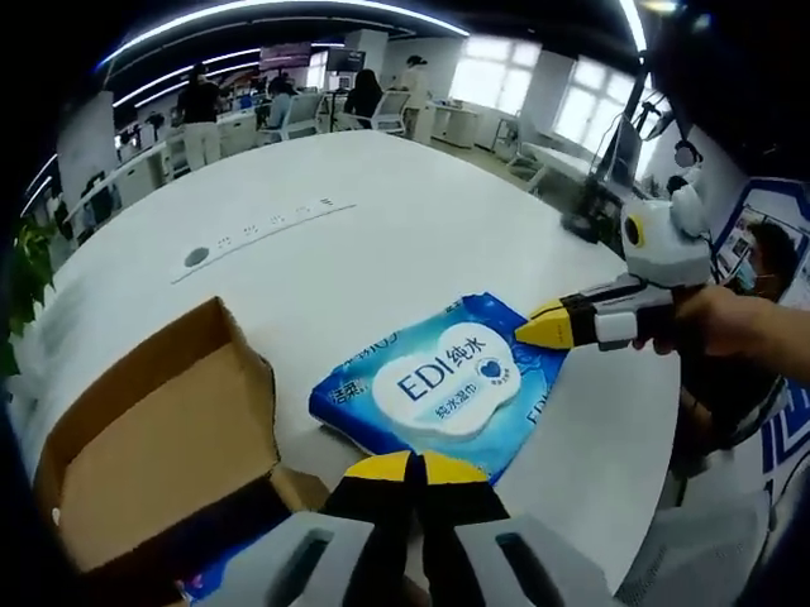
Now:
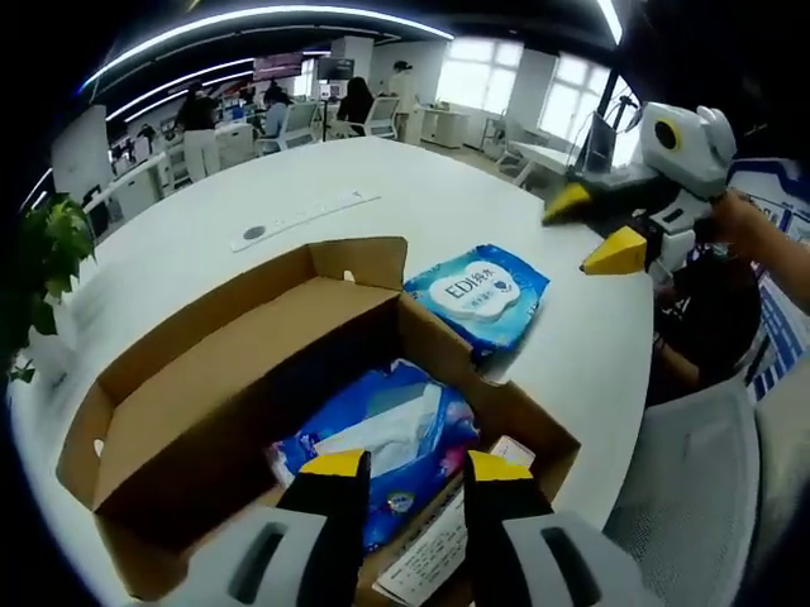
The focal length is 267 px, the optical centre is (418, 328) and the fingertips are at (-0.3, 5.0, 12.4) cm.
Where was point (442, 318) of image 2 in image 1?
[384, 440]
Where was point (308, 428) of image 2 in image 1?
[205, 576]
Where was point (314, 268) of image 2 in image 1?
[226, 330]
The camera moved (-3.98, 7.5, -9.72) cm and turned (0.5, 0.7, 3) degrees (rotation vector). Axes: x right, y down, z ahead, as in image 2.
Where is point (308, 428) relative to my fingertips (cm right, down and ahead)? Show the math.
Same point in image 1: (205, 576)
Lens distortion: too large to triangulate
Depth ≈ 14.4 cm
Right of the camera ≈ -6.7 cm
Down from the camera ≈ 6.0 cm
From the fingertips = (right, down, depth) - fingertips = (-6.7, 6.0, 14.4) - (-0.3, 5.0, 12.4) = (-6.4, 1.0, 2.0) cm
Between the fingers? no
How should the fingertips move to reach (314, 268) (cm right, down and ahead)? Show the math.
Same point in image 1: (226, 330)
Lens distortion: too large to triangulate
Depth ≈ 27.4 cm
Right of the camera ≈ -11.5 cm
Down from the camera ≈ -6.7 cm
From the fingertips = (right, down, depth) - fingertips = (-11.5, -6.7, 27.4) - (-0.3, 5.0, 12.4) = (-11.2, -11.7, 15.0) cm
Between the fingers? no
